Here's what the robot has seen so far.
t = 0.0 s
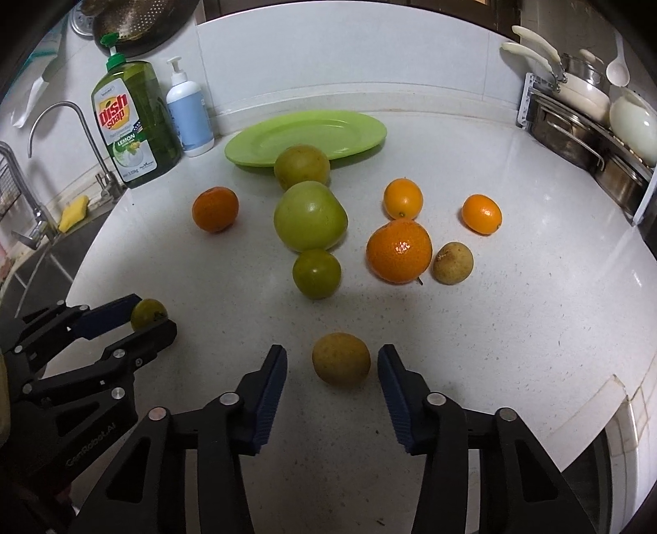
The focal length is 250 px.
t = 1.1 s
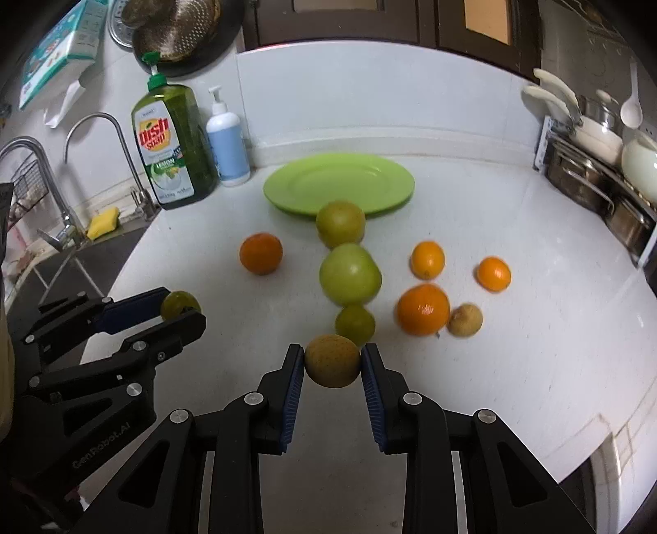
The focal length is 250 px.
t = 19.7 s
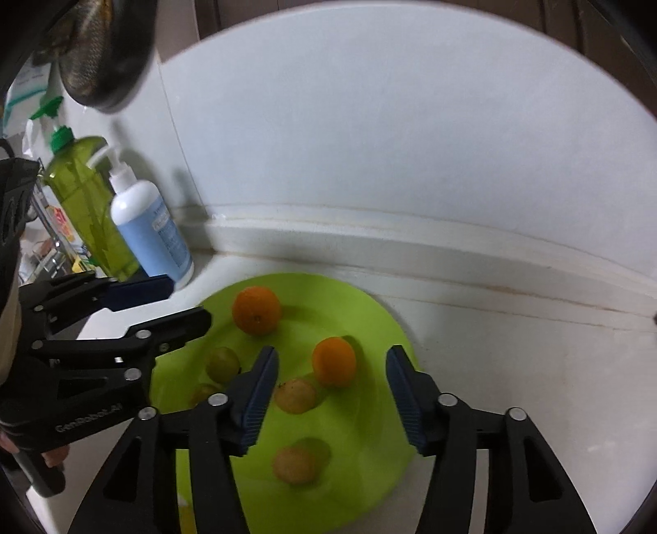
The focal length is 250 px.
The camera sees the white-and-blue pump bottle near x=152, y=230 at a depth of 205 mm.
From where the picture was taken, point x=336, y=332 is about 204 mm away.
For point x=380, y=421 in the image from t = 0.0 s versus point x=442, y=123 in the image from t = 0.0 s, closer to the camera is point x=380, y=421 in the image from t = 0.0 s.
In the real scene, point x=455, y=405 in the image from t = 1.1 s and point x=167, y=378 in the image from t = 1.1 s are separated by 226 mm, point to point.
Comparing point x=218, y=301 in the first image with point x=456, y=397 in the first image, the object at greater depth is point x=218, y=301 in the first image.
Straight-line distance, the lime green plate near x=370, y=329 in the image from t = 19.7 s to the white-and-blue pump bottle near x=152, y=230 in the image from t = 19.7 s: 229 mm.
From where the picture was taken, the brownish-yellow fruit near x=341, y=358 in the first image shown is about 110 mm away.
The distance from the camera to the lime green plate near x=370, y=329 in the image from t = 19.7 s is 193 mm.
